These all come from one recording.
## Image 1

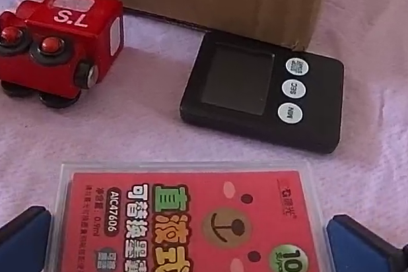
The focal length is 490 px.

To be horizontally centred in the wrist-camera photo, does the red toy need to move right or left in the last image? right
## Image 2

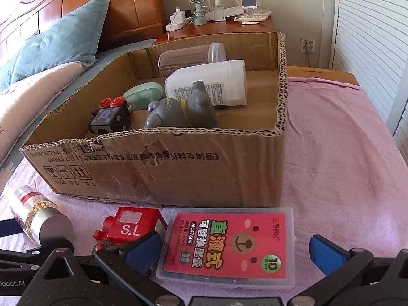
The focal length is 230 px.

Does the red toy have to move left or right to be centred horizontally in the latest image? right
